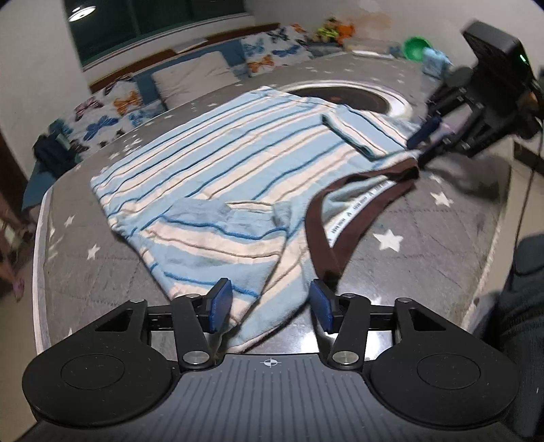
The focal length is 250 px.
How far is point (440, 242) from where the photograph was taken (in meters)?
0.181

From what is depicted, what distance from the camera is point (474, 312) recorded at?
0.439 feet

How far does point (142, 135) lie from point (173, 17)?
2.593m

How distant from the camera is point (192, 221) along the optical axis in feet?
0.750

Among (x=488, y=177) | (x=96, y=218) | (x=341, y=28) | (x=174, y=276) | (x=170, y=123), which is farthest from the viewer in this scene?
(x=341, y=28)

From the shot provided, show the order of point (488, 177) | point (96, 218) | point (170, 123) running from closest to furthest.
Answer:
1. point (488, 177)
2. point (96, 218)
3. point (170, 123)

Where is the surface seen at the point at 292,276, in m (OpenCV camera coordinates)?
(0.015, 0.036, 0.175)

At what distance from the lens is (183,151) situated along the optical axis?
1.100 ft

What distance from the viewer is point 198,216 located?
233mm

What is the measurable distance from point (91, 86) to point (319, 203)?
215.2cm

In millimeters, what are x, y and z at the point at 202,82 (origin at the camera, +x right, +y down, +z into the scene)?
(-494, -1033, 1595)

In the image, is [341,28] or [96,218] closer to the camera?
[96,218]

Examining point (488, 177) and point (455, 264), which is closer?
point (455, 264)

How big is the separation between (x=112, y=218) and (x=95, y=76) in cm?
237.2

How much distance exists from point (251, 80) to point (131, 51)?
209.1cm

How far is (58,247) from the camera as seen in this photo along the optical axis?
25.7cm

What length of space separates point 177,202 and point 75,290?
0.489ft

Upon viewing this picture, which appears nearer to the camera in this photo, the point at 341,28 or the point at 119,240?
the point at 119,240

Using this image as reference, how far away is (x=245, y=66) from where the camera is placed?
1869 millimetres

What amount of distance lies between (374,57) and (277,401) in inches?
40.82

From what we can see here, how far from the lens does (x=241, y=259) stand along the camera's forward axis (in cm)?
19.5

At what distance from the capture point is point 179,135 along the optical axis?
0.388m

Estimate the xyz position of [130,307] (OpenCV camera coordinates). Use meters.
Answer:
(-0.056, 0.033, 0.086)
